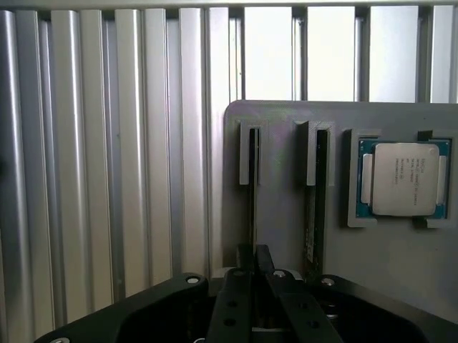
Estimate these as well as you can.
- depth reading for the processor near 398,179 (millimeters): 159
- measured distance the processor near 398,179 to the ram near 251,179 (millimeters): 84
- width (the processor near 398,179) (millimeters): 51
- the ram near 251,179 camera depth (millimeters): 157
